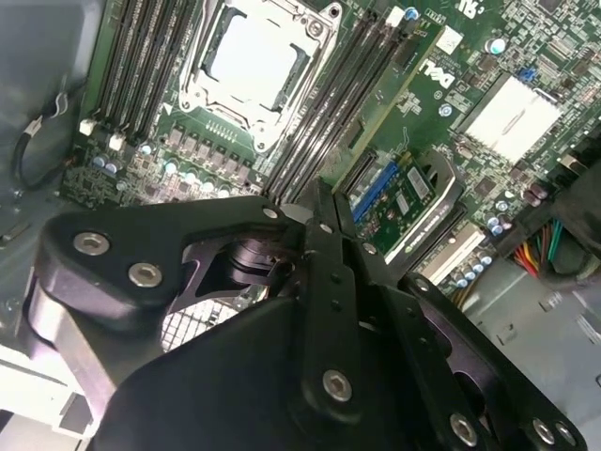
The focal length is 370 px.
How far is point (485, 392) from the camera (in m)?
0.097
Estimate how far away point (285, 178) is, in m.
0.269
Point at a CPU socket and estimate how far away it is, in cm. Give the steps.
Location: (257, 58)
Edges: (194, 43), (314, 83)
Span in the image = √((314 − 194)² + (83 − 43)²) = 126 px
Actual span ≈ 7.6 cm
Distance = focal length × actual span ÷ span in the image = 370 × 7.6 ÷ 126 = 22.3 cm
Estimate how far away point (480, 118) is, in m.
0.232
